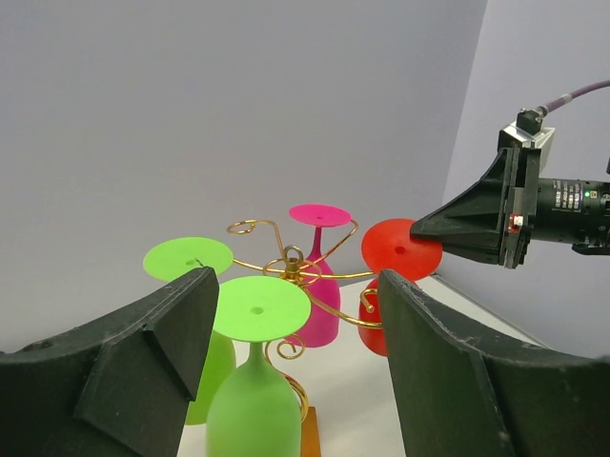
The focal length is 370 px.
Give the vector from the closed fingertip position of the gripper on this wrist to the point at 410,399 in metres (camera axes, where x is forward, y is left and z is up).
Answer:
(-0.049, -0.032, -0.029)

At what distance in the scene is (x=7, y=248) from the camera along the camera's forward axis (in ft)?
1.942

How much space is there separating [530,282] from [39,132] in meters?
1.005

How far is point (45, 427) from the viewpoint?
0.058m

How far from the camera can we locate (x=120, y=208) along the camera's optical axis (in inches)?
25.61

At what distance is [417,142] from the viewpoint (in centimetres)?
92.2

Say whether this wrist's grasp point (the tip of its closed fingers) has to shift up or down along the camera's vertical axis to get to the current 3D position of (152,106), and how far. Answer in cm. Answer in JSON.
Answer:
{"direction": "up", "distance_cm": 22.2}

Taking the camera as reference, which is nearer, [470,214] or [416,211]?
[470,214]

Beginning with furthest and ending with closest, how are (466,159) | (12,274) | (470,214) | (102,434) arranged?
(466,159) > (12,274) > (470,214) > (102,434)

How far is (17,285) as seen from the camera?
622mm

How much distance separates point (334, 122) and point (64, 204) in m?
0.521

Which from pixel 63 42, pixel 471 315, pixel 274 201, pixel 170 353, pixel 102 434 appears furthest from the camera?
pixel 471 315

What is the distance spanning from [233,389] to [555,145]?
0.819 m

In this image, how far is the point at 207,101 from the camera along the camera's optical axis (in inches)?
25.33

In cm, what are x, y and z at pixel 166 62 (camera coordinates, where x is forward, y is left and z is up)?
(58.7, 22.6, 27.0)

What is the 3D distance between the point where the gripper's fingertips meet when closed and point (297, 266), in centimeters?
21.0

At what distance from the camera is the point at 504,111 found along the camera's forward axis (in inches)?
33.94

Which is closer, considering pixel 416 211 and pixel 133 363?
pixel 133 363

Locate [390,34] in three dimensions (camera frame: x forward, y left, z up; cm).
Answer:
(76.2, -16.7, 40.7)

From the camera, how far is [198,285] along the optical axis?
0.125 m

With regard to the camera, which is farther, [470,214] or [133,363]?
[470,214]

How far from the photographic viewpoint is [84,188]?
60.8 cm

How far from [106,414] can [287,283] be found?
220 mm

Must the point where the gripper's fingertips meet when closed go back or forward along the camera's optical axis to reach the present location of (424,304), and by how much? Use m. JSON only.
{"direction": "back", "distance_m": 0.047}

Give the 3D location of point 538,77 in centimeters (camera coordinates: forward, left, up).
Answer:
(78.3, -48.8, 32.8)

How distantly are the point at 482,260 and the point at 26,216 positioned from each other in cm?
65.8

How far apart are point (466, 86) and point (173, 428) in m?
1.018
